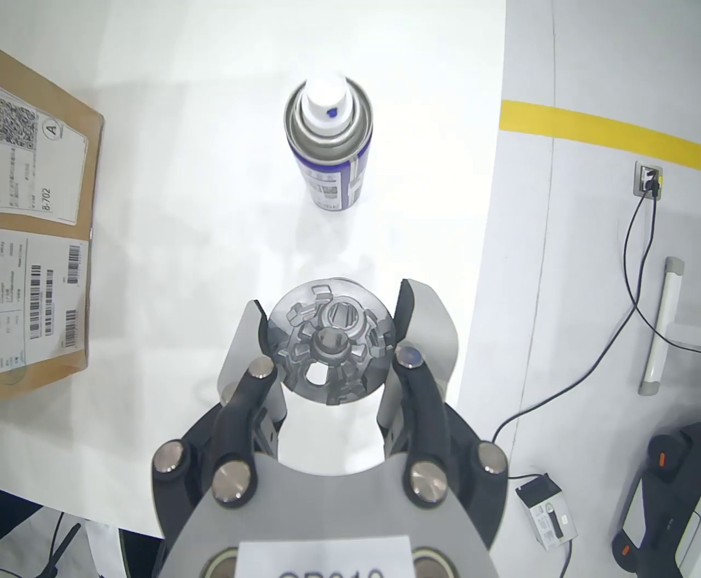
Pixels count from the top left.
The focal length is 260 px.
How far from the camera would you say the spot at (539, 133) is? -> 77.4 centimeters
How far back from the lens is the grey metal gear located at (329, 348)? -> 10.1 centimeters
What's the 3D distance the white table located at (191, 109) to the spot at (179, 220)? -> 9.5 centimeters
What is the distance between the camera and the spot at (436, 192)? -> 21.6 centimeters
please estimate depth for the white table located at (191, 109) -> 21.4 centimeters
